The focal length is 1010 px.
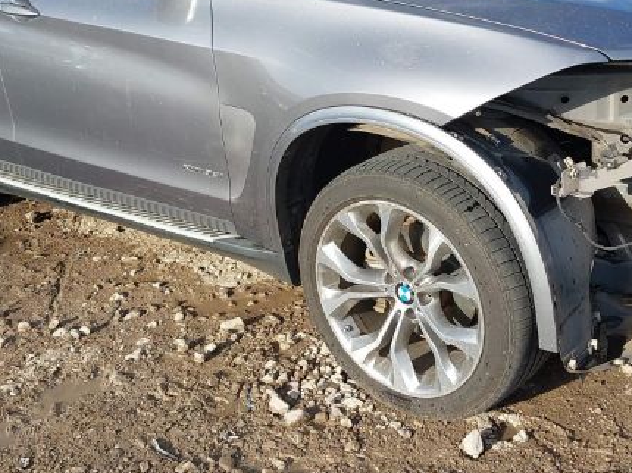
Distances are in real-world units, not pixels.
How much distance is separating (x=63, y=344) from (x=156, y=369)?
49 centimetres

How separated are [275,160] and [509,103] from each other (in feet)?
2.54

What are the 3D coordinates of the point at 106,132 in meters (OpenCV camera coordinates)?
(-0.77, -0.38, 3.74)

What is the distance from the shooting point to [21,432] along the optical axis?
3.43 meters

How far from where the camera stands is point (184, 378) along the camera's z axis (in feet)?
11.9

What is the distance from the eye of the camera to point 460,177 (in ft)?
9.49

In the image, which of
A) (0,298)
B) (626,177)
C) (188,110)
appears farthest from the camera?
(0,298)

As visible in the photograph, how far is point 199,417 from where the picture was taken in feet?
11.1

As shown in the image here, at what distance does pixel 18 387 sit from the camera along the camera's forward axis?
12.2 ft

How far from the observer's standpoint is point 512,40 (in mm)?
2643

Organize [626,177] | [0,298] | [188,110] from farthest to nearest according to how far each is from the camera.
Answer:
[0,298] → [188,110] → [626,177]

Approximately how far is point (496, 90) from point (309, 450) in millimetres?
1254

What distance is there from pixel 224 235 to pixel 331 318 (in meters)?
0.52

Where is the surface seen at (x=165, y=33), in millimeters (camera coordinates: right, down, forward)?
(-507, -687, 3403)

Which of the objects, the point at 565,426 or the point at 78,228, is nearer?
the point at 565,426

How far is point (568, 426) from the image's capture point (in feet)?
10.2

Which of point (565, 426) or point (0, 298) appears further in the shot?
point (0, 298)

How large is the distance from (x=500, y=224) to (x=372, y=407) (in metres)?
0.84

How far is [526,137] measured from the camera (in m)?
2.91

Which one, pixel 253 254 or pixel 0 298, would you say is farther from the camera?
pixel 0 298

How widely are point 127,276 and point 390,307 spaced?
1638mm

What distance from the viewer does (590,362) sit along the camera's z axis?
289cm

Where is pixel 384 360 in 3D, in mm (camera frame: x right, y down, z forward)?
(220, 396, 3273)
